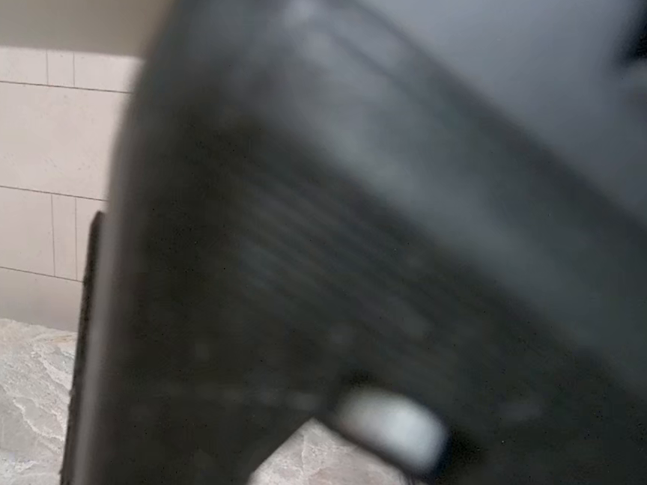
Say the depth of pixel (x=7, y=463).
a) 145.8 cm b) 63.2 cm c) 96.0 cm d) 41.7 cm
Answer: d
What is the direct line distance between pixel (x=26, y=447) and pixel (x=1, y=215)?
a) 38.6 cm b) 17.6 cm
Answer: a
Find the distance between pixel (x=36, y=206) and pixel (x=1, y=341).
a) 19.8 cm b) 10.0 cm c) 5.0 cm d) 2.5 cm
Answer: a
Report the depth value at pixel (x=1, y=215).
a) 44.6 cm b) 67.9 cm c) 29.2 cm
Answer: b
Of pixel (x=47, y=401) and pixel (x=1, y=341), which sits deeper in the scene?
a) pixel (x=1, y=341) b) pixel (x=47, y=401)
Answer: a
